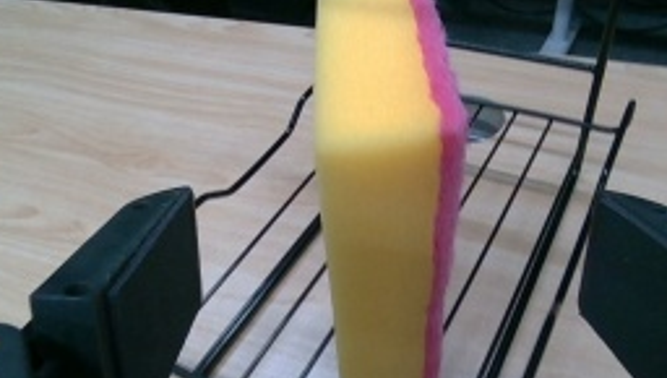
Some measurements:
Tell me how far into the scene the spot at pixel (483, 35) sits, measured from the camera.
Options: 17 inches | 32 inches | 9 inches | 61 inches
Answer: 61 inches
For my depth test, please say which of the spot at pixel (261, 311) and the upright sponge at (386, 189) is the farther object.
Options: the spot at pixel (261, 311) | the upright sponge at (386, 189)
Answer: the spot at pixel (261, 311)
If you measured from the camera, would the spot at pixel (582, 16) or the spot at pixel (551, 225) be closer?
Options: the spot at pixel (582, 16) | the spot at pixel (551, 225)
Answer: the spot at pixel (551, 225)
